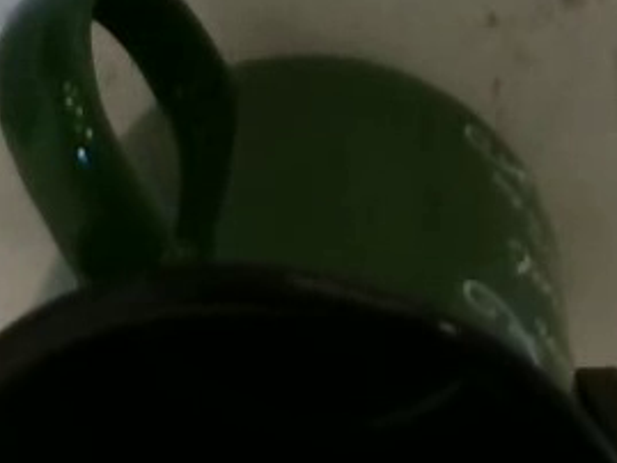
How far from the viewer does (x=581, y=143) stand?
0.713 feet

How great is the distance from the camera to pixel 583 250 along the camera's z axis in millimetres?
227

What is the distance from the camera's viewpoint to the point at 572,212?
22.4 centimetres

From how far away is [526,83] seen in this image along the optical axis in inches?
8.40

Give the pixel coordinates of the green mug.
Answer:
(358, 175)

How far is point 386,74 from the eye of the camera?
0.210m

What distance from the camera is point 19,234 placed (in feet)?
0.792

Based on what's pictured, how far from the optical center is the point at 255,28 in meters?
0.215

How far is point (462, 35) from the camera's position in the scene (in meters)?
0.211
